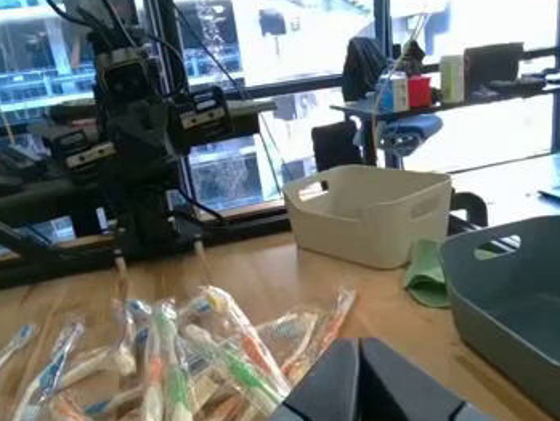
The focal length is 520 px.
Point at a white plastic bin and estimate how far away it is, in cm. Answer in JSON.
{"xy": [379, 209], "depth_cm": 56.4}
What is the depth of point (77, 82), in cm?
336.2
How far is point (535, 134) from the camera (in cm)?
431.4
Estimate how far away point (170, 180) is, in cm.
70.3
